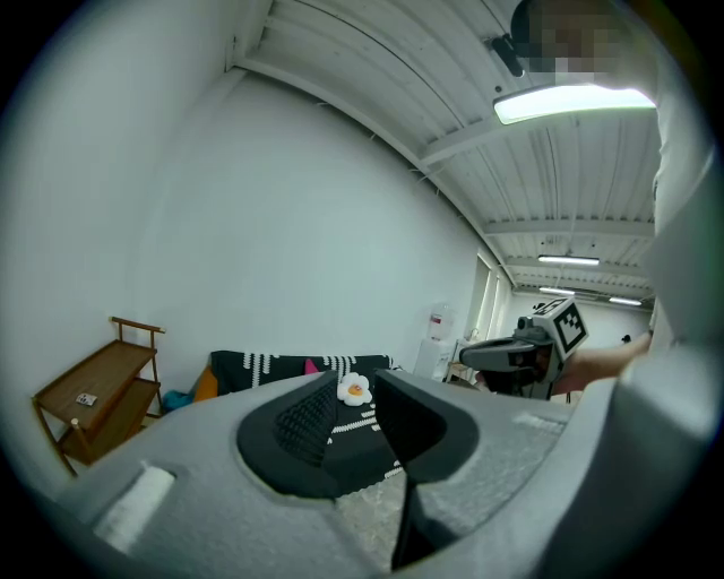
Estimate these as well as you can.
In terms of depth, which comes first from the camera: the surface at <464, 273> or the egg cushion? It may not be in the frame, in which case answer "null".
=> The egg cushion
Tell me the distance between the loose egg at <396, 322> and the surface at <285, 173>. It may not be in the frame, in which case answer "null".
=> null
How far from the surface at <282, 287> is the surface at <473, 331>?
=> Approximately 11.7 feet
